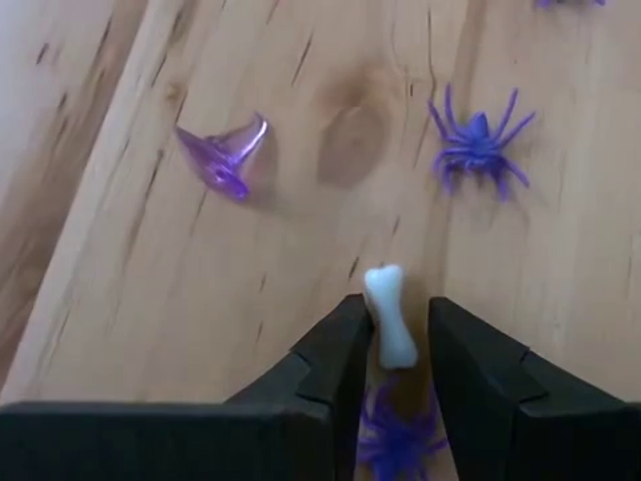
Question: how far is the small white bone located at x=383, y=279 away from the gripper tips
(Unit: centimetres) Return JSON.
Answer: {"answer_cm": 1}

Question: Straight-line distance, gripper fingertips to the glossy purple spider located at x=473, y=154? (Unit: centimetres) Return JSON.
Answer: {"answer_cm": 5}

